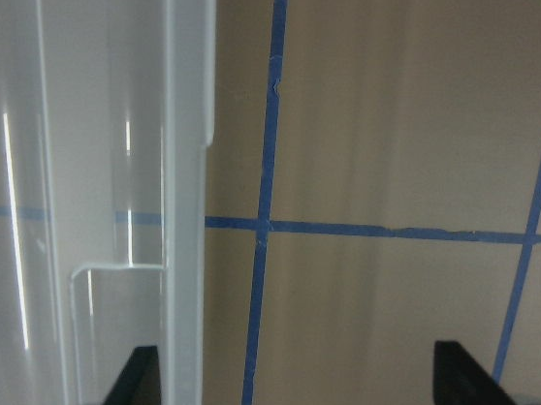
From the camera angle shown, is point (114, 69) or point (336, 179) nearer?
point (114, 69)

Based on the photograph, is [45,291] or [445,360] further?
[45,291]

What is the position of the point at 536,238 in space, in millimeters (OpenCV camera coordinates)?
(237, 32, 407)

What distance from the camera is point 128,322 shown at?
39.4cm

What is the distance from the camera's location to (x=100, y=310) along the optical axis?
38.9cm

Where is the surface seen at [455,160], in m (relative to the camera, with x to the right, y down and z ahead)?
(0.154, -0.035, 0.380)

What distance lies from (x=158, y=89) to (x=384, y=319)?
28.0cm

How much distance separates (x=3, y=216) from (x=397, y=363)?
37.0 centimetres

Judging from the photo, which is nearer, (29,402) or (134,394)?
(134,394)

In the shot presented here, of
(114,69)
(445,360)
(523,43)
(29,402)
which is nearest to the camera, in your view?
(445,360)

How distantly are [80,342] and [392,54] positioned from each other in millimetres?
357

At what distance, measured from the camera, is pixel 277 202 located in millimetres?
376

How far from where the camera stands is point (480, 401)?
4.59 inches

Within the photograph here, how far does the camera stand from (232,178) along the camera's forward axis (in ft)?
1.205

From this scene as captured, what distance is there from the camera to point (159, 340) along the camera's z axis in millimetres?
402

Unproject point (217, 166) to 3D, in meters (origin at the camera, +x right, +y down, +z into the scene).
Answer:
(-0.043, -0.029, 0.363)

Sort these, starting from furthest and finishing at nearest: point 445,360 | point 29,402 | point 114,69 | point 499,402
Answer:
point 29,402
point 114,69
point 445,360
point 499,402

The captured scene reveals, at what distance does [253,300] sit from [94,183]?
167 millimetres

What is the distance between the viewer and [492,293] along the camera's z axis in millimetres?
418

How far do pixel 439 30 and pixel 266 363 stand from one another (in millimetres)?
320

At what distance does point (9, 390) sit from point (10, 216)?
16.6cm

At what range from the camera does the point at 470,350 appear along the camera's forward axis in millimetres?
434

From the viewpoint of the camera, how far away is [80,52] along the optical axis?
1.081 ft
